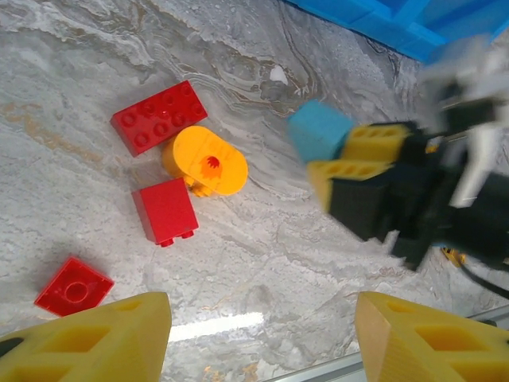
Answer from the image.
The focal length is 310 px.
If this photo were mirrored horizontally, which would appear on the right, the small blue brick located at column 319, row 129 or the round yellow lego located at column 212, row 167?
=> the round yellow lego
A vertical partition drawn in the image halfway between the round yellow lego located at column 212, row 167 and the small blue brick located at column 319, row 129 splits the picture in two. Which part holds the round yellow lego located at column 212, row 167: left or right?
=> left
